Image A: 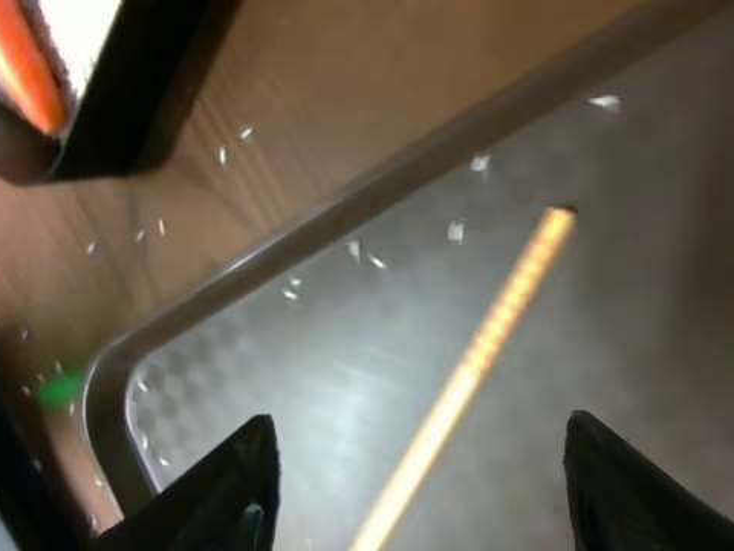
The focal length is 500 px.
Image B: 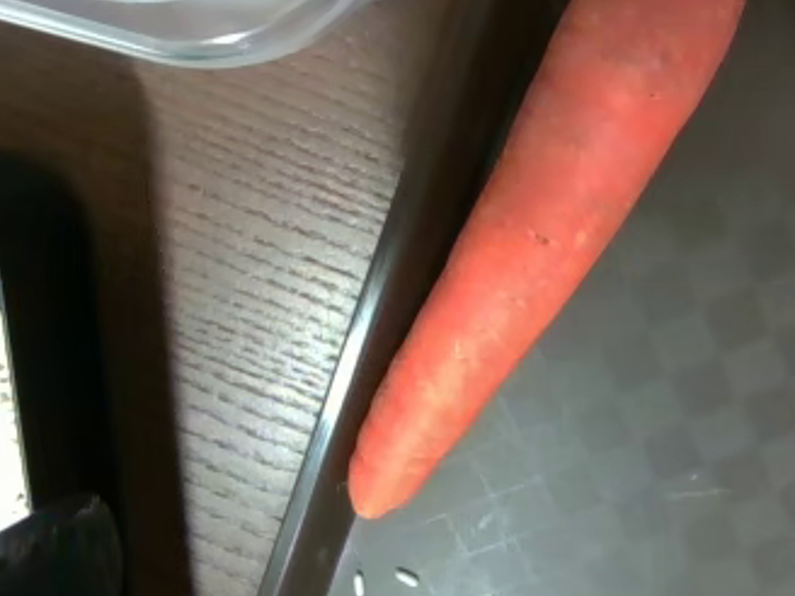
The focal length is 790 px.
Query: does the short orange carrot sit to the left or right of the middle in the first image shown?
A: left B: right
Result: A: left
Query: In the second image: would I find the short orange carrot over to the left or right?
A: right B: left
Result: A: right
